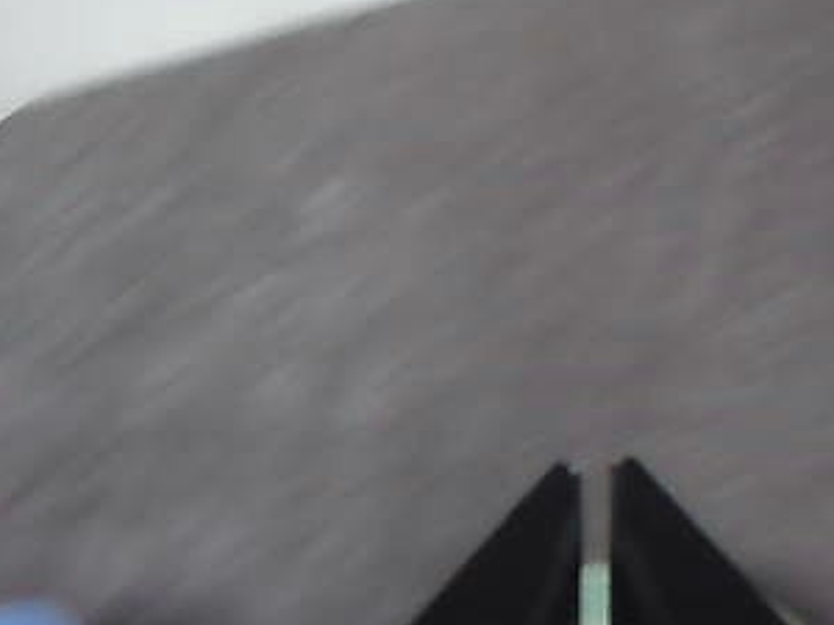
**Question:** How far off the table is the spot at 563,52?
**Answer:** Around 0mm.

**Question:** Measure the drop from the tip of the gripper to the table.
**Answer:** Around 245mm.

